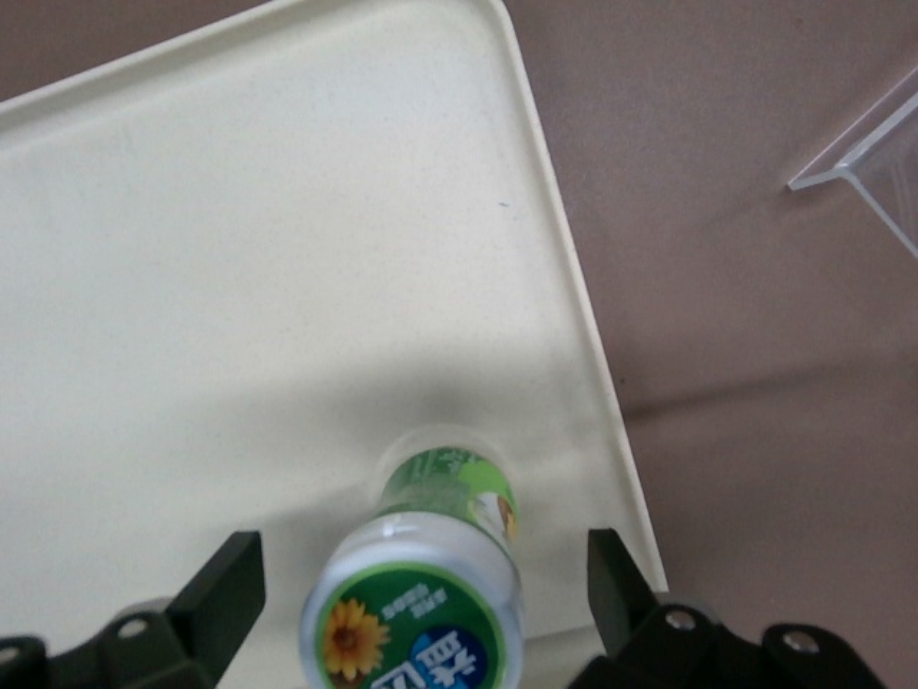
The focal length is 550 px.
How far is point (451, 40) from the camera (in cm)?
19.4
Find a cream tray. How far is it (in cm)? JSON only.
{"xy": [215, 259], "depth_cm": 21.0}
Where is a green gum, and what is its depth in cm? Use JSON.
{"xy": [431, 574], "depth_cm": 12.8}
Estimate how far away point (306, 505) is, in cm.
21.8
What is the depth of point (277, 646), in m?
0.225
